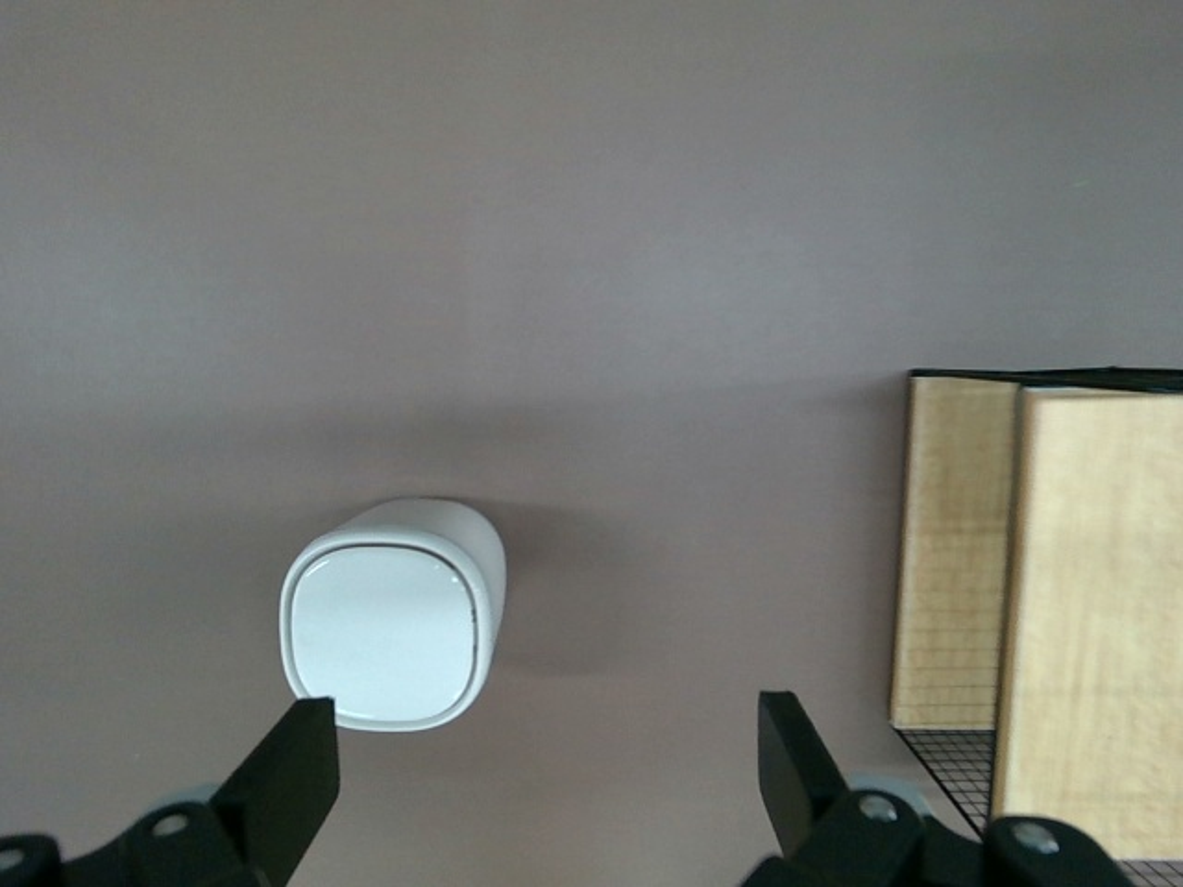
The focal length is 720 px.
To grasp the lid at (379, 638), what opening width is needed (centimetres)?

approximately 11.8 centimetres

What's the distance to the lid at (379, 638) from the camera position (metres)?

approximately 0.451 metres

